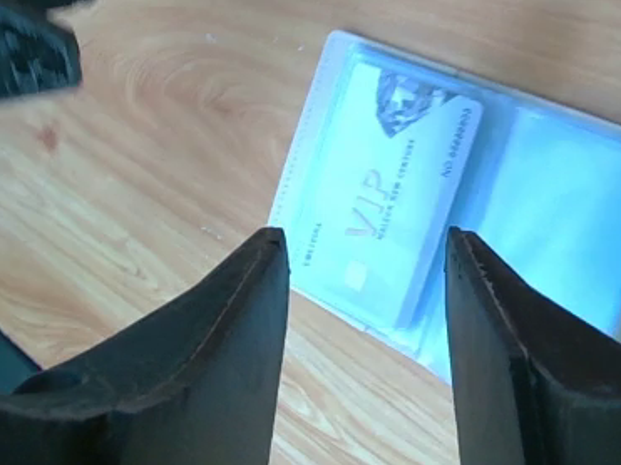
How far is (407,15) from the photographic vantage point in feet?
0.865

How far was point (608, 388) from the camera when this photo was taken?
6.9 centimetres

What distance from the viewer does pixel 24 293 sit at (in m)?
0.413

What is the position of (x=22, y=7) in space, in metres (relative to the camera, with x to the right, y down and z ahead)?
(-0.053, -0.042, 0.134)

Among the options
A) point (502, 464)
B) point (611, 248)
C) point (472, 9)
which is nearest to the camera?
point (502, 464)

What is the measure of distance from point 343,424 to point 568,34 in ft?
0.552

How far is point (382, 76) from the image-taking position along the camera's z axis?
10.16 inches

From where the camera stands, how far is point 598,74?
22.3cm

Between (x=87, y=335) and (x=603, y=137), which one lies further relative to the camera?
(x=87, y=335)

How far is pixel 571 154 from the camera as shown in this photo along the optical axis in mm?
219

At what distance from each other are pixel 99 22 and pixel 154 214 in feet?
0.353

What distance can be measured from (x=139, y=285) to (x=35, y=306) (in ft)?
0.277

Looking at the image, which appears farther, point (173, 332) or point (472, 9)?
point (472, 9)

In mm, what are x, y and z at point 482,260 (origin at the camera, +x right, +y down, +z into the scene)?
(29, 5, 120)

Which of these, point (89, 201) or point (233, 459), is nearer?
point (233, 459)

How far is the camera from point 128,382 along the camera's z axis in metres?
0.076

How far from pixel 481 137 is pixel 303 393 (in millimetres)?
129

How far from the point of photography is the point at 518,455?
0.247ft

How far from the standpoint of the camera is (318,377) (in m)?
0.294

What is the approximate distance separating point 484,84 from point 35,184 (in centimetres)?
26.6

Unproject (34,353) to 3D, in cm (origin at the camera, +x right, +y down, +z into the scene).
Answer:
(-14.8, 6.5, 40.8)

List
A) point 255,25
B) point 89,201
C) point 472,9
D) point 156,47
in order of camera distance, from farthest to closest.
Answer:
point 89,201 → point 156,47 → point 255,25 → point 472,9

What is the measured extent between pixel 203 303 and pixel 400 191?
0.526ft
